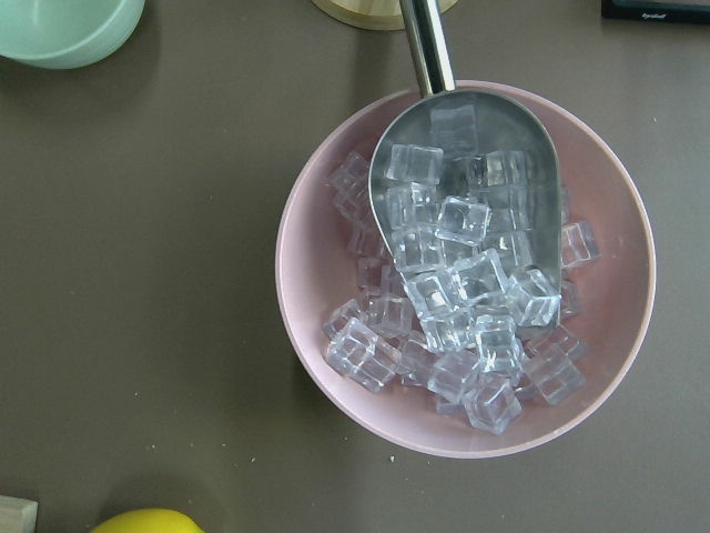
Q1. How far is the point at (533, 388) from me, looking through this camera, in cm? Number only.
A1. 29.0

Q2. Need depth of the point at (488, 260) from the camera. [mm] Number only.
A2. 273

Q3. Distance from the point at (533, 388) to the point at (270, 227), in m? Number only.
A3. 0.210

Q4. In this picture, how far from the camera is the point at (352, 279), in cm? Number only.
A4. 35.4

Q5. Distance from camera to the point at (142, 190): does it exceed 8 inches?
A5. yes

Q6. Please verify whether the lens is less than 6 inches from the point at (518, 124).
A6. no

